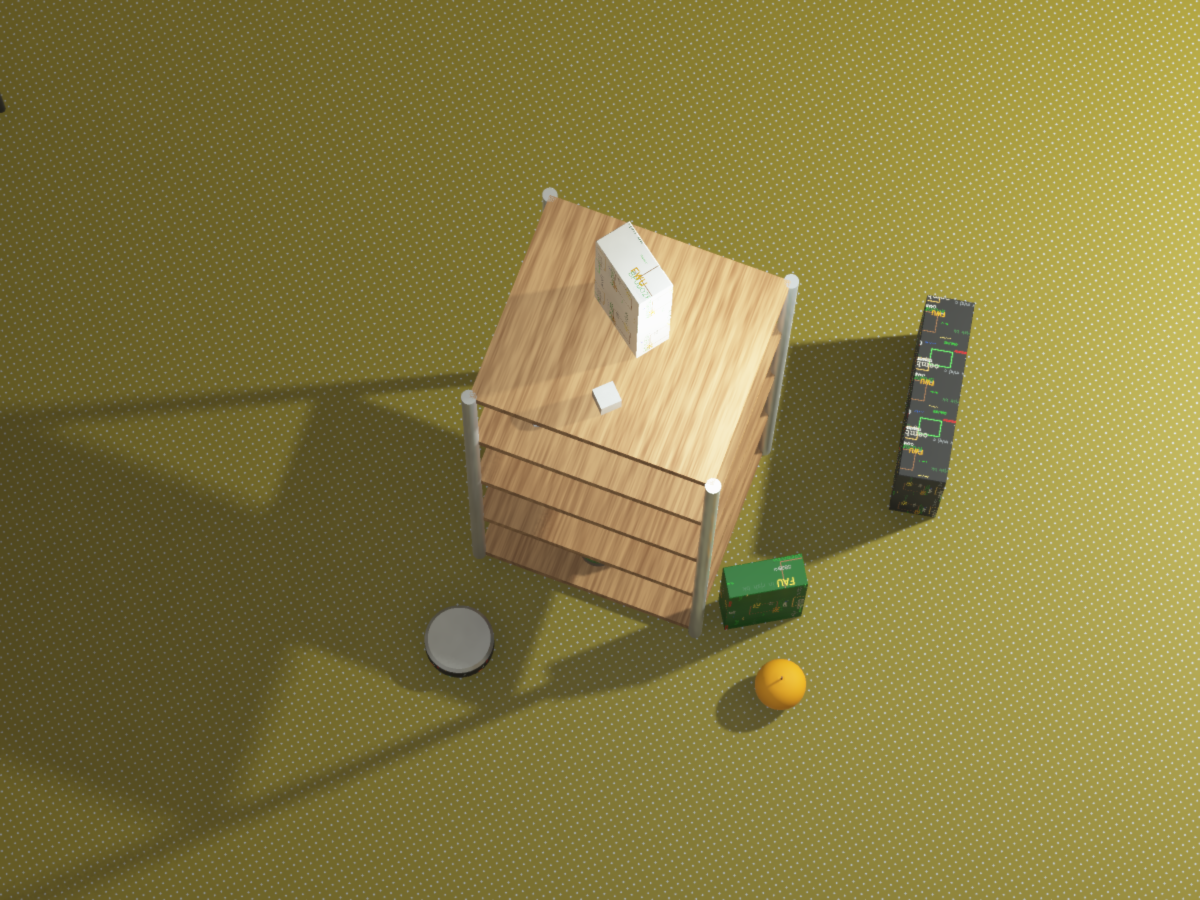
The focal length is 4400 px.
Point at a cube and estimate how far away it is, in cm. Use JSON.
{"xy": [606, 398], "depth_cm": 477.1}
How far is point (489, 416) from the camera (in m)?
4.960
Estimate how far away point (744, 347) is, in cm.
481.4
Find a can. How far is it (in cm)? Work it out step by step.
Position in the image: (459, 641)
Edge pixels: (459, 605), (459, 677)
Apparent size = 677 − 605 = 72 px
True size ≈ 8.9 cm
Depth = focal length × true size / apparent size = 4400 × 8.9 / 72 = 543.9 cm
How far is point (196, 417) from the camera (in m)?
5.482
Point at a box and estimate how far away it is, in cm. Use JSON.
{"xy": [762, 591], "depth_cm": 526.2}
